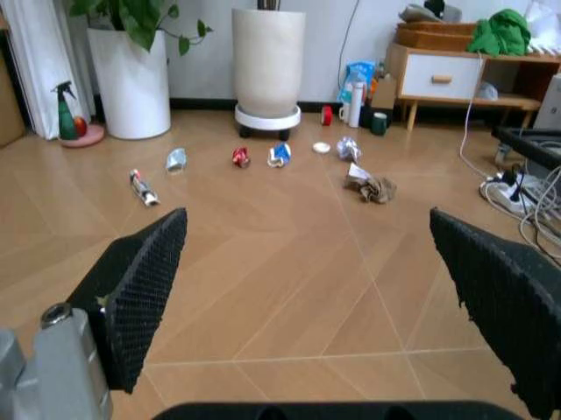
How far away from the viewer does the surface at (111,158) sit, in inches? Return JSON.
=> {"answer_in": 53.4}
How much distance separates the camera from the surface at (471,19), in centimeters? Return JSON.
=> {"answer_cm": 197.7}
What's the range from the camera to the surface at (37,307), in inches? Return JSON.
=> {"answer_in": 27.5}
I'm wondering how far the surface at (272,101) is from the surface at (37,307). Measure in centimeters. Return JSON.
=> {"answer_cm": 118.5}
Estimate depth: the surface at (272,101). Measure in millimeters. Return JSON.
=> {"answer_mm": 1518}
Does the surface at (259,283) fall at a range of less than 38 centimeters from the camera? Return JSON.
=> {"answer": false}
